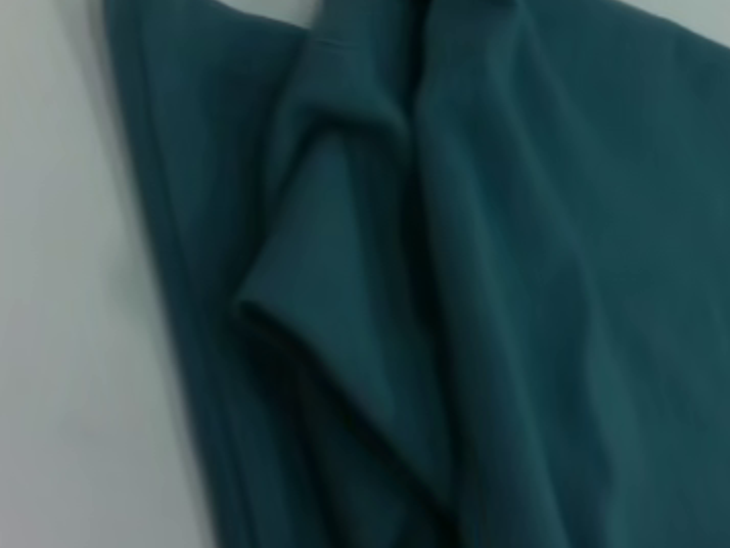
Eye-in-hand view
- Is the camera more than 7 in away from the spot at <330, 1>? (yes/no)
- yes
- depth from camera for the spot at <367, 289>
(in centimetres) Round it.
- 25 cm
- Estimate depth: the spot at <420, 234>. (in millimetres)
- 276 mm
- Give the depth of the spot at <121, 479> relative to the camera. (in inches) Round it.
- 8 in
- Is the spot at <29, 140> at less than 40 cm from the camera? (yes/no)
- yes
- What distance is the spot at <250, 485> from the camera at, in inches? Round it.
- 9 in
